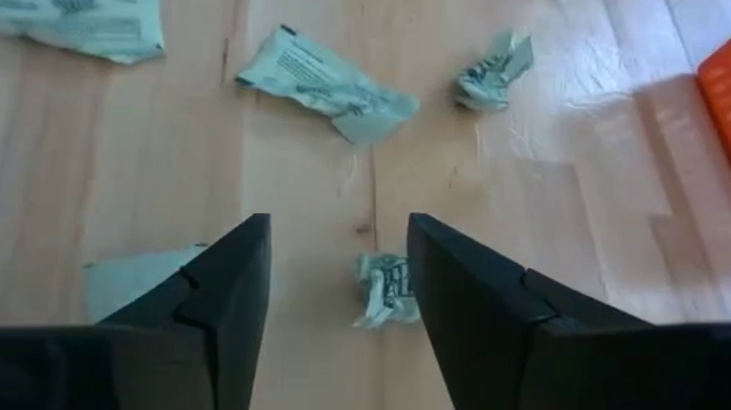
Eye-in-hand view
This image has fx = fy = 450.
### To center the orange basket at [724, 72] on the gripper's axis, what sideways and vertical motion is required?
18.1 cm right / 2.2 cm up.

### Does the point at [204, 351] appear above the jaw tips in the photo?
No.

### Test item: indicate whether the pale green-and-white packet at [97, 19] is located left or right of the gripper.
Left.

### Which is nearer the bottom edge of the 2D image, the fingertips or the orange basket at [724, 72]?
The fingertips.

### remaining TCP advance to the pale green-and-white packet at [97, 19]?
5.9 cm.

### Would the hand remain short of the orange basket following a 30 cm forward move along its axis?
No.

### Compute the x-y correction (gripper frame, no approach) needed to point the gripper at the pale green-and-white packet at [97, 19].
8.1 cm left / 4.8 cm up.

